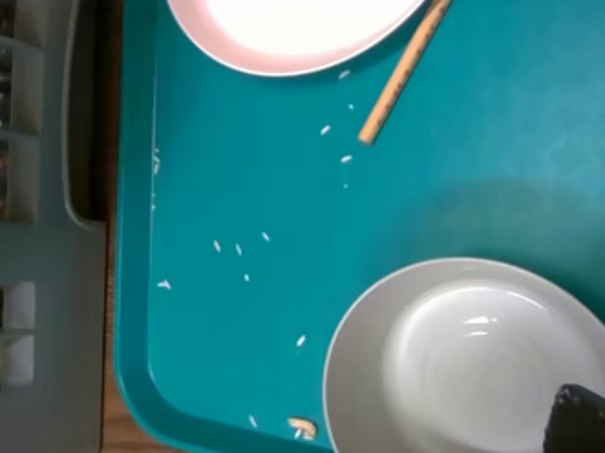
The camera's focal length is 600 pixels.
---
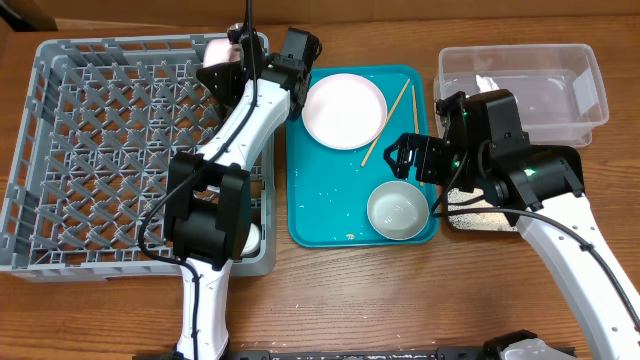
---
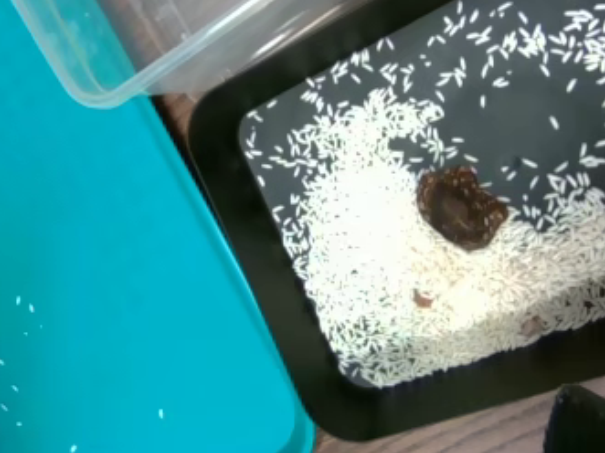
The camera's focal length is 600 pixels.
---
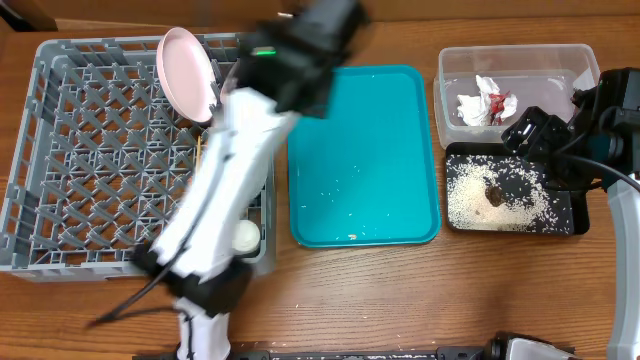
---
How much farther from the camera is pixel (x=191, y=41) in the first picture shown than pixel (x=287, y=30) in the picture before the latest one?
87 mm
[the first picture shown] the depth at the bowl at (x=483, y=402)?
Approximately 276 mm
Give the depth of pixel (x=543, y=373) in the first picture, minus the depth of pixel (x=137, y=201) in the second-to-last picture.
-89 mm
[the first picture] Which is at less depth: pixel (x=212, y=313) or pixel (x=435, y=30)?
Pixel (x=435, y=30)
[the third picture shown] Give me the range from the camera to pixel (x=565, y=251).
Approximately 288 mm
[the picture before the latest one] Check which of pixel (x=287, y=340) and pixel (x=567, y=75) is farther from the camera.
Pixel (x=287, y=340)
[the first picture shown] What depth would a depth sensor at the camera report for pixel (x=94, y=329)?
Approximately 382 mm
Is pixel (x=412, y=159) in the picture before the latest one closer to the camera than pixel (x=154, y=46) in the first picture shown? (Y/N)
Y
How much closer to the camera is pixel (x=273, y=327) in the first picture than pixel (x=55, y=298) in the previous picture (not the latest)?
55 mm
